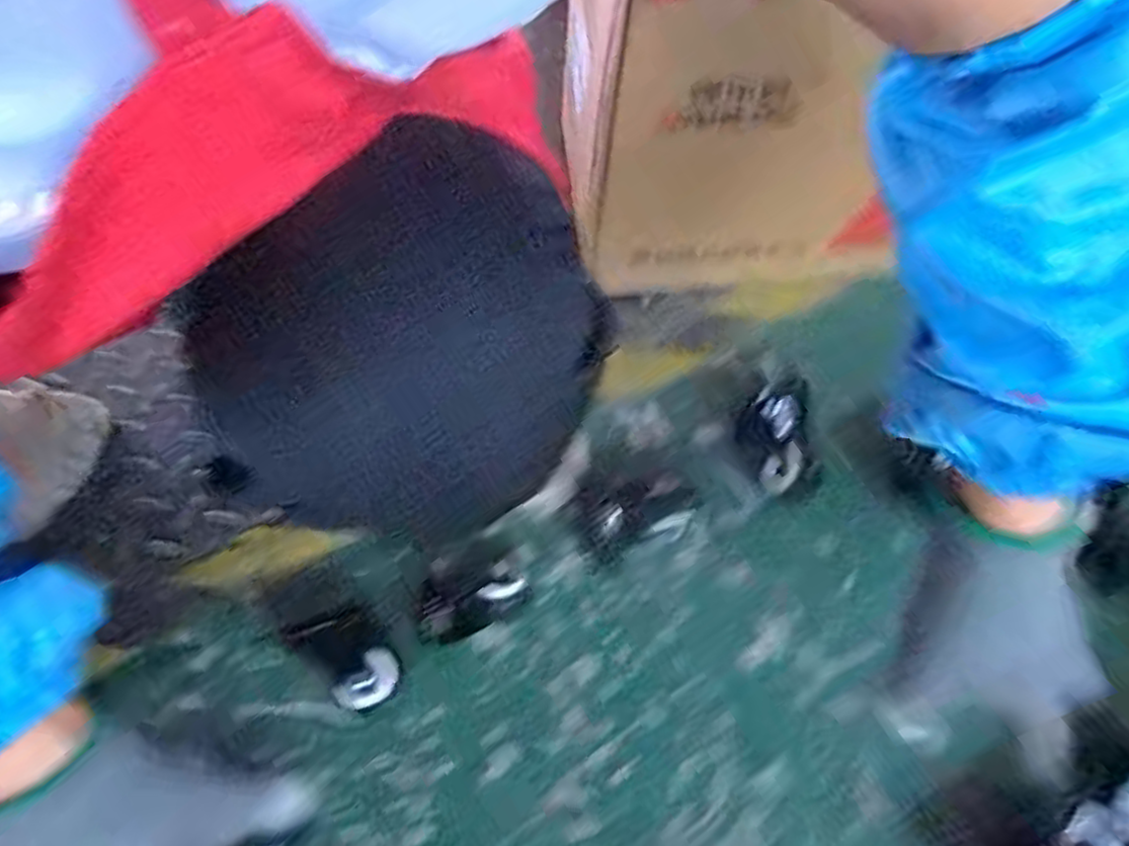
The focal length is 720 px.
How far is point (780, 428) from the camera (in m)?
0.546
